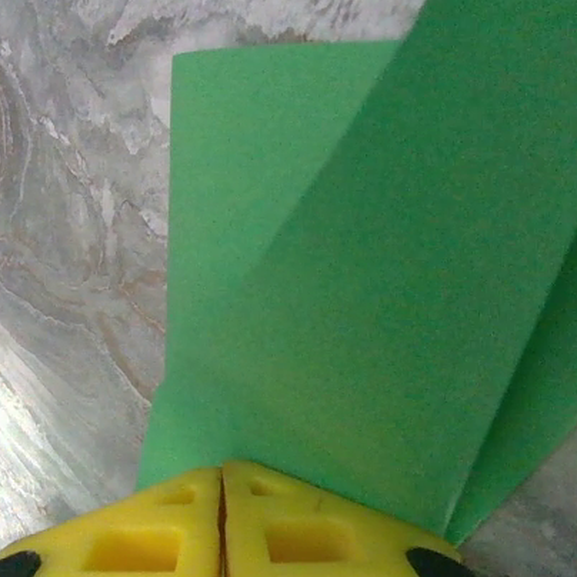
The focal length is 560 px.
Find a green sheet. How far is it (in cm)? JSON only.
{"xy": [376, 219], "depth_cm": 6.3}
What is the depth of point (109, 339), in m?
0.130
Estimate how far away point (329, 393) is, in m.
0.073
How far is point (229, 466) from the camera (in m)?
0.088
